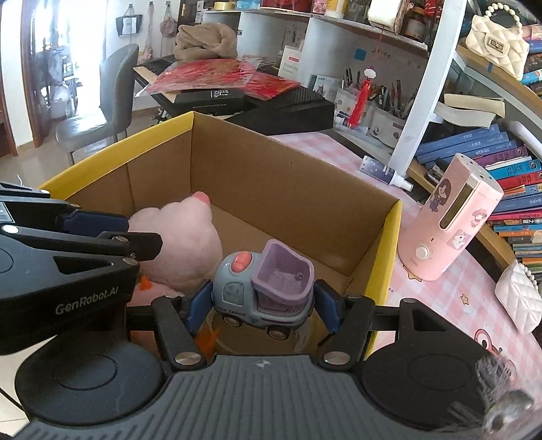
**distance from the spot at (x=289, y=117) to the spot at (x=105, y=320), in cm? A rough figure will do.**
55

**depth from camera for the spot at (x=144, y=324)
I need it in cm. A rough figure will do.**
8

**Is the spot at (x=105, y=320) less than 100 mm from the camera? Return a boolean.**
true

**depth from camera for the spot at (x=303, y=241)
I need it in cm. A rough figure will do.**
28

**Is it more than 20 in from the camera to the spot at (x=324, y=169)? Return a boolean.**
false

